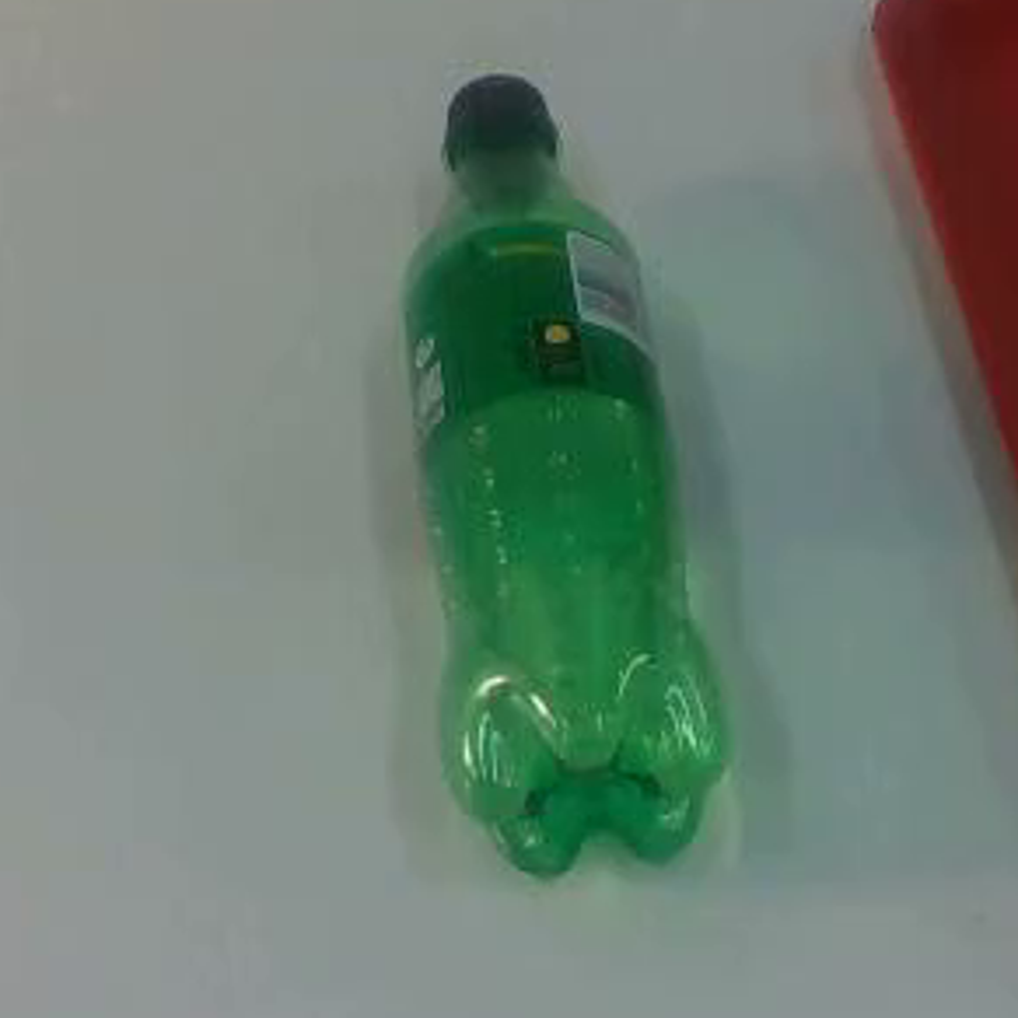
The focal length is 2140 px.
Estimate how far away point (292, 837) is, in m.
0.471
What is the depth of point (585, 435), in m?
0.474
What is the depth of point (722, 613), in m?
0.507
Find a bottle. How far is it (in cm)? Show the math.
Location: (578, 722)
Edges: (425, 487), (668, 456)
Apparent size = √((668 − 425)² + (487 − 456)²) = 245 px
Real size ≈ 5.5 cm
Distance from the camera = focal length × real size ÷ apparent size = 2140 × 5.5 ÷ 245 = 48.0 cm
